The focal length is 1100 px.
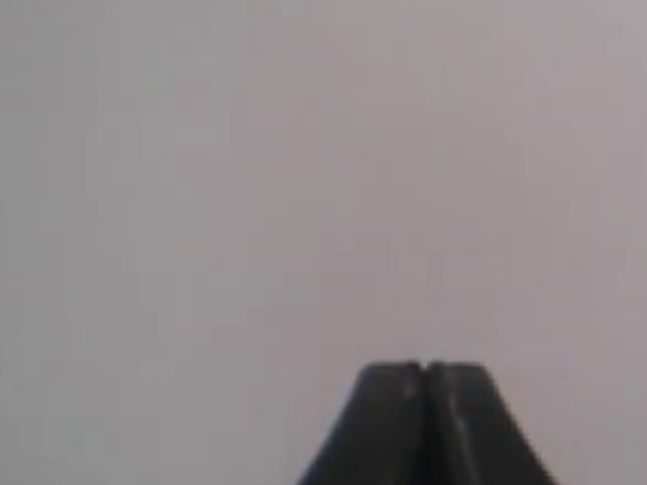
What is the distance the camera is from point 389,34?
1.343 ft

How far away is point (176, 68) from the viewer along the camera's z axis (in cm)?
43.0

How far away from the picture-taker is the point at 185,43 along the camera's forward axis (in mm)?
429

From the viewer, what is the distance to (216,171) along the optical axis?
1.401 feet

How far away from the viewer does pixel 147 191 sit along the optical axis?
43.4 cm

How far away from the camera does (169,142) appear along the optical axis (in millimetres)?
431

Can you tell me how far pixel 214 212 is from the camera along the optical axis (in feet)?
1.402
